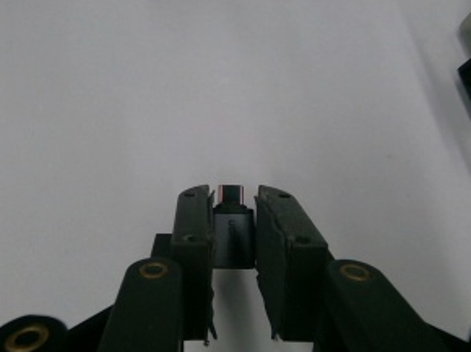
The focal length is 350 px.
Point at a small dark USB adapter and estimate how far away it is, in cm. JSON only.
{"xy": [233, 216], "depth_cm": 8.9}
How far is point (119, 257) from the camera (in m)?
0.128
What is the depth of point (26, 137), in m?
0.147
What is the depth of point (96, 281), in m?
0.126
